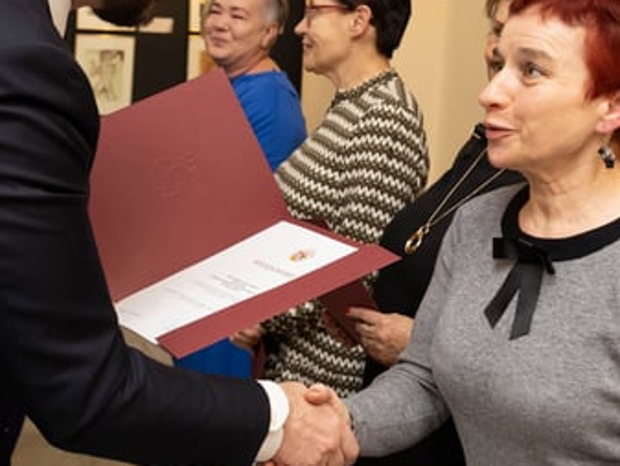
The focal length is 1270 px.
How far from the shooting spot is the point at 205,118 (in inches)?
85.8

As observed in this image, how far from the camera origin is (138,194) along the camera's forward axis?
2037 millimetres

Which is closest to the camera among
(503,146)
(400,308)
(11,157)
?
(11,157)

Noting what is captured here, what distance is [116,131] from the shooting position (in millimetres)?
2046

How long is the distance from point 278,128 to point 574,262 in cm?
203

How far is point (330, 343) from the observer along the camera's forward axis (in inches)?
123

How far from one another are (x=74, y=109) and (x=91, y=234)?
6.0 inches

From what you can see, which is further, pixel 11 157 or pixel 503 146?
pixel 503 146

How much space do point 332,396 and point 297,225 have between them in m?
0.33

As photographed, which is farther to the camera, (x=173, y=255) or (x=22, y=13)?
(x=173, y=255)

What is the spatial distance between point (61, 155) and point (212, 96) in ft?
2.69

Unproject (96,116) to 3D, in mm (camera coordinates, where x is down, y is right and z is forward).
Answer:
(-140, -257, 1526)

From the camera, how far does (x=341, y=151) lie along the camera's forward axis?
309 centimetres

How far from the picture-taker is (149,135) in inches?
82.1

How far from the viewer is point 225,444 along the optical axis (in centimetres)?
170

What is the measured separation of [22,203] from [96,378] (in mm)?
245

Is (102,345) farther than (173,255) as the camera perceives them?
No

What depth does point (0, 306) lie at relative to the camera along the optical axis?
1396mm

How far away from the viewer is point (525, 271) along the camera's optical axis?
1855 millimetres

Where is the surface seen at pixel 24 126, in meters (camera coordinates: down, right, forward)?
(-0.12, -0.31, 1.38)

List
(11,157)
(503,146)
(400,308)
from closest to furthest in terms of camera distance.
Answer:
1. (11,157)
2. (503,146)
3. (400,308)

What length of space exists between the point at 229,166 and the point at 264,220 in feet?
0.37

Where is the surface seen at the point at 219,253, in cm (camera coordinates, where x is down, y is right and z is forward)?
(3, -15, 210)
